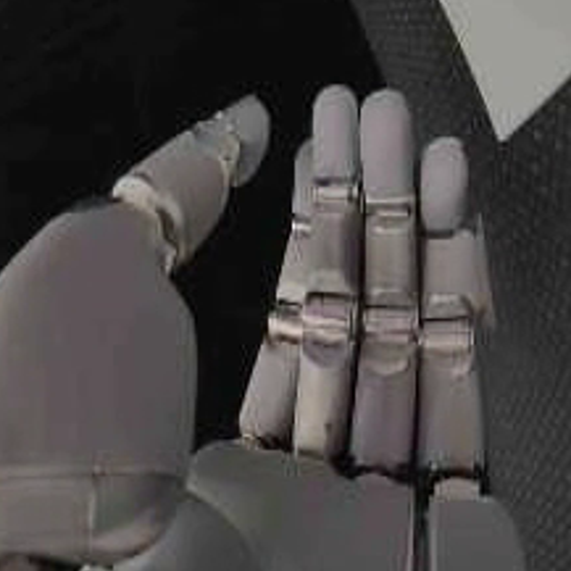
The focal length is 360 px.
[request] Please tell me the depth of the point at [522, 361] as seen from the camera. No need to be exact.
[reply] 231 millimeters
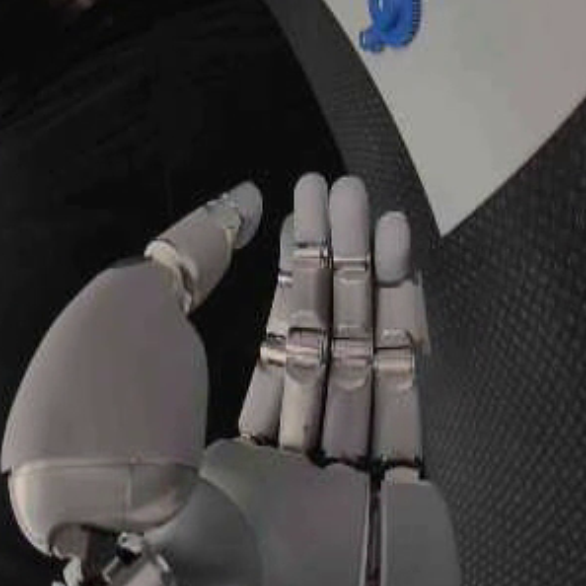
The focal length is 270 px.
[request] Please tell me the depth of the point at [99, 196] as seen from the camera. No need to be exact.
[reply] 813 millimeters
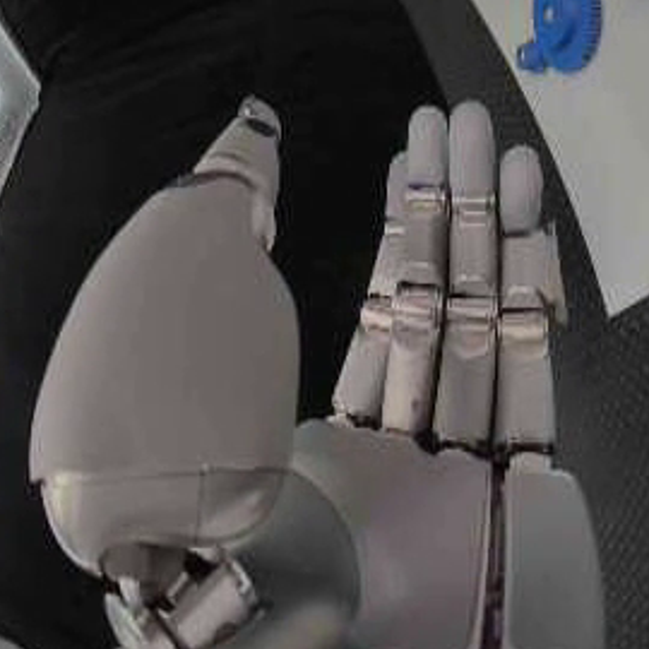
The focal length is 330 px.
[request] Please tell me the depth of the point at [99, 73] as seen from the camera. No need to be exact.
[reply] 1184 millimeters
